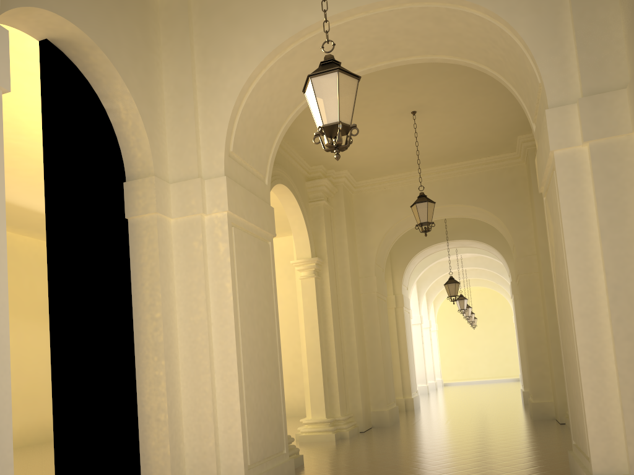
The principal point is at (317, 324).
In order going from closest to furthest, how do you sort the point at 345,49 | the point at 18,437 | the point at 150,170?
the point at 150,170
the point at 345,49
the point at 18,437

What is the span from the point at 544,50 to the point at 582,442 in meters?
3.98

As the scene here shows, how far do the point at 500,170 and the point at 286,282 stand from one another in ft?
29.5

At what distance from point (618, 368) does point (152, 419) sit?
15.8ft

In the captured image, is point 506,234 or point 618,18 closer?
point 618,18

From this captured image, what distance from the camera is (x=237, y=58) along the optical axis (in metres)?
6.53

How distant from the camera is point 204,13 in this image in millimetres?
6707

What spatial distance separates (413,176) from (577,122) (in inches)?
362

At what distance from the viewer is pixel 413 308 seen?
27645mm

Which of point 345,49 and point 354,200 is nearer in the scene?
point 345,49

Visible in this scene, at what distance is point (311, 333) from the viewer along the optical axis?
12.8 meters

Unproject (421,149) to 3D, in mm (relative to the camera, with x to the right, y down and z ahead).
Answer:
(2479, -4113, 12809)

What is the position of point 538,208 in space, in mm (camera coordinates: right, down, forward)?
(5078, -2652, 12405)

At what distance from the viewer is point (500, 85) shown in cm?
1006

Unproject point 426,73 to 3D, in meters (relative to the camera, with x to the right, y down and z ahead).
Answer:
(1.90, -4.36, 9.42)

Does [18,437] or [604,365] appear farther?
[18,437]

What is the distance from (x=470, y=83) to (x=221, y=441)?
7.84m

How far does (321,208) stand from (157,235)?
747cm

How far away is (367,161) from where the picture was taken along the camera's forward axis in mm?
13235

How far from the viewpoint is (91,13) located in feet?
18.2

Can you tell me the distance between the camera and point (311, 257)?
12795 millimetres

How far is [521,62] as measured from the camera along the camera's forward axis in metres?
5.94

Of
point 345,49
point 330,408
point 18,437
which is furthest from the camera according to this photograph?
point 18,437
